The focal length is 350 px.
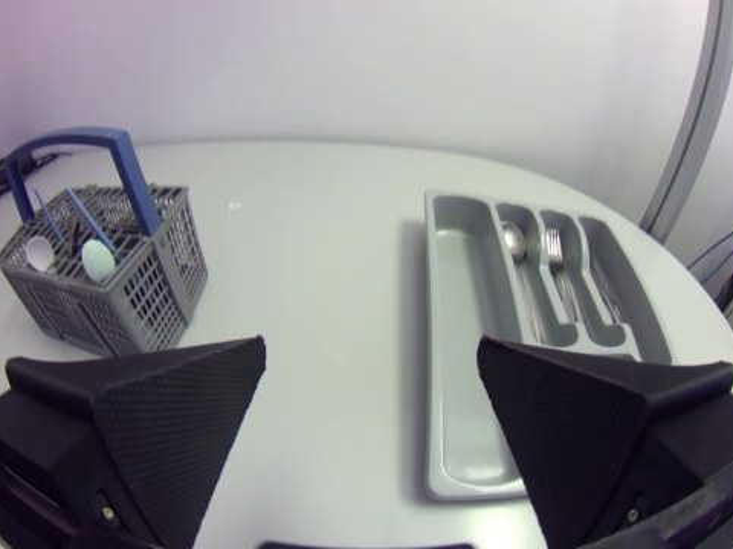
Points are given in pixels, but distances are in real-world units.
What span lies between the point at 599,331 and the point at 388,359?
0.241 metres

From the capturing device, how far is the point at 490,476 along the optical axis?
0.232m

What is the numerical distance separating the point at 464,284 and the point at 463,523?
265 mm

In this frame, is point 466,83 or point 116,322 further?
point 466,83

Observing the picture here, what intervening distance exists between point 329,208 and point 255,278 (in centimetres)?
17.0

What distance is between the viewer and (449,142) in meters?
0.692

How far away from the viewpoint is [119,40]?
513 millimetres

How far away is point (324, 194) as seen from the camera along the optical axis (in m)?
0.532

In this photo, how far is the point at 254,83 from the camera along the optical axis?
0.617m

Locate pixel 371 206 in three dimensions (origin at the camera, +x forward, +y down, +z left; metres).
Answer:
(0.511, -0.101, -0.008)

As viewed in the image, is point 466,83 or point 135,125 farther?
point 135,125

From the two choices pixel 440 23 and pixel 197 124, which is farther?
pixel 197 124

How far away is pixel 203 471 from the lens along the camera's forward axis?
6.4 centimetres

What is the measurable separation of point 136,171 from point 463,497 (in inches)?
13.65

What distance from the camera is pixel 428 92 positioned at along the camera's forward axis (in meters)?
0.618

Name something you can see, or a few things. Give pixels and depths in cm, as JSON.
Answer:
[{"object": "tray", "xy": [458, 380], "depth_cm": 30.1}]

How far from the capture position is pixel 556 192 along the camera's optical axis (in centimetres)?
59.2

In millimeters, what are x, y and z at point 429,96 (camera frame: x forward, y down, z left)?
(625, -356, -126)
